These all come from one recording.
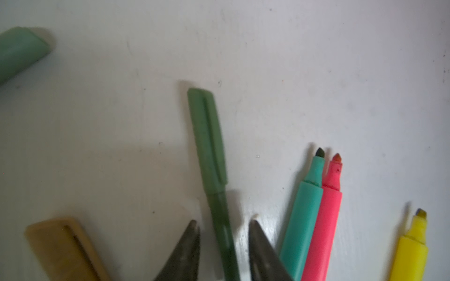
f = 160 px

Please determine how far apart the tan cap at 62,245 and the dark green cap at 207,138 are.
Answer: ~3.4 in
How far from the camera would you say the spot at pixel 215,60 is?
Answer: About 4.1 in.
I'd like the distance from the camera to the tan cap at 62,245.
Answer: I'd say 3.0 in.
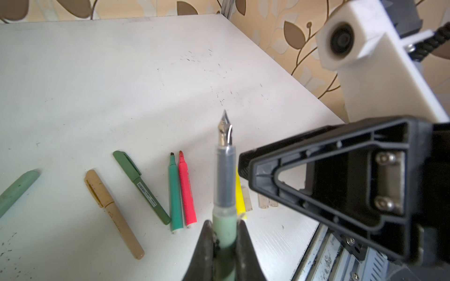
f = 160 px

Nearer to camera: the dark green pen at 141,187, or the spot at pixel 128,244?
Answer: The nearer one is the spot at pixel 128,244.
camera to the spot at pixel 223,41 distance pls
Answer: That's 21.7 in.
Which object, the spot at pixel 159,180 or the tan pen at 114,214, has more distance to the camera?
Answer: The farther one is the spot at pixel 159,180.
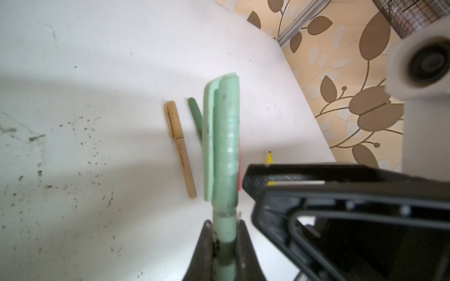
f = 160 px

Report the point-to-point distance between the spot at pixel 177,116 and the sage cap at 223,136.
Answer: That's roughly 6.7 in.
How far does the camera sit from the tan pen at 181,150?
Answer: The tan pen at 181,150 sits about 8.5 in away.
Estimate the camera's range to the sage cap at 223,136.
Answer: 3.1 in or so.
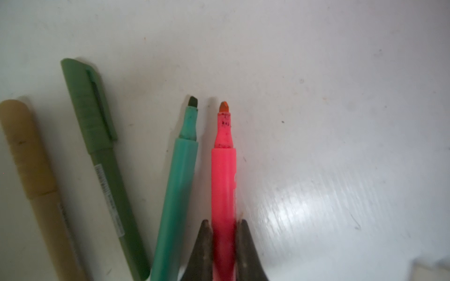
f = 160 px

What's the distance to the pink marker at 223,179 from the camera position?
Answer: Estimated at 3.4 in.
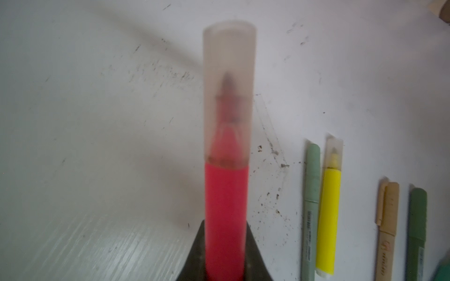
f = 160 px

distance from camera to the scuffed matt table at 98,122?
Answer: 5.5 in from the camera.
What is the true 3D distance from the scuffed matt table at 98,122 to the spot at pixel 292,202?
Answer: Roughly 7.9 in.
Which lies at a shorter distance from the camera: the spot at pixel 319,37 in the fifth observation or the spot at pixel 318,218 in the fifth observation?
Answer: It's the spot at pixel 318,218 in the fifth observation.
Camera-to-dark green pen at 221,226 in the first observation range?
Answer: I'd estimate 3.8 in.
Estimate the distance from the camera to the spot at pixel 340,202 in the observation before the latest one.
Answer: Roughly 4.1 in from the viewpoint.
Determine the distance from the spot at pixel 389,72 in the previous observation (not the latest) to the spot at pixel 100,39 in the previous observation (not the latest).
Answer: That's roughly 7.8 in.
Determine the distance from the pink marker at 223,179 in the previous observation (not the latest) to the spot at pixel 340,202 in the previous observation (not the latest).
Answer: My estimate is 3.2 in.
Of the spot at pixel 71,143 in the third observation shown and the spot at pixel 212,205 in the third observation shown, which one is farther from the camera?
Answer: I think the spot at pixel 71,143 in the third observation shown.
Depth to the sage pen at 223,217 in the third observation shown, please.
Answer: The camera is 3.3 in from the sage pen at 223,217 in the third observation shown.
